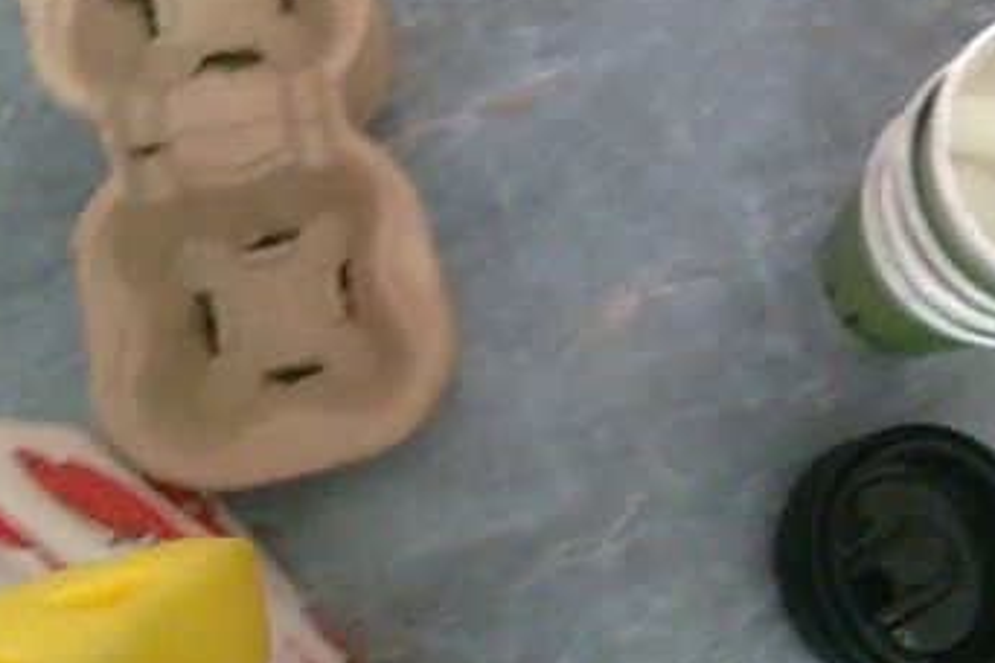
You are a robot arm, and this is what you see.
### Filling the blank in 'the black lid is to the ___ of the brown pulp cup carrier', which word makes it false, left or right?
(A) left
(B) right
A

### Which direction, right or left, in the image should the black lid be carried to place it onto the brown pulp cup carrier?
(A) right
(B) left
B

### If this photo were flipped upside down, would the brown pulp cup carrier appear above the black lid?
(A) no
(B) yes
A

